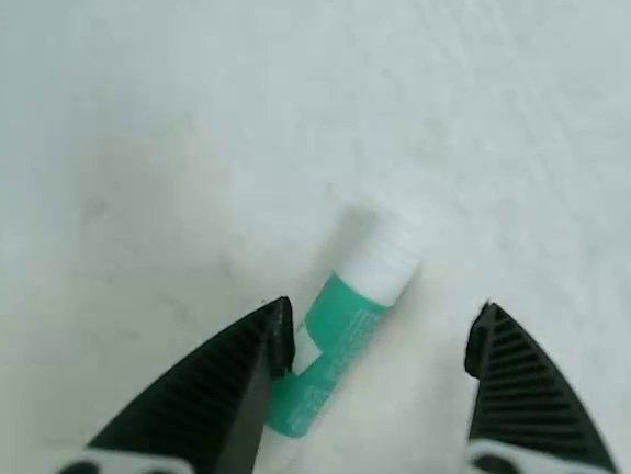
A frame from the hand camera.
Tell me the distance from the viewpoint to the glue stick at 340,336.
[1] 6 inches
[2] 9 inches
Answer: 1
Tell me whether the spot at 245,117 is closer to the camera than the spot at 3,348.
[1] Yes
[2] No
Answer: 1
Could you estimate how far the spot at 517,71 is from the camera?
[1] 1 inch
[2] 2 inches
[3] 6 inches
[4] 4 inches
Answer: 3
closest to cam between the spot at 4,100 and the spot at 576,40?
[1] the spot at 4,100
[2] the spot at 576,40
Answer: 2
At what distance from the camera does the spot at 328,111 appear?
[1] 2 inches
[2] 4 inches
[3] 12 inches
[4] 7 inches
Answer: 4
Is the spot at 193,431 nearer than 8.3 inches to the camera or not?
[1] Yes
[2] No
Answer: 1
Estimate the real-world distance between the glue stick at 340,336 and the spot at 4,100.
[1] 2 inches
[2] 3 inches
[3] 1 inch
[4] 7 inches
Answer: 4
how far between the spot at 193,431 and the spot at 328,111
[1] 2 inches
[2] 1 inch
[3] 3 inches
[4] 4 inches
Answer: 4
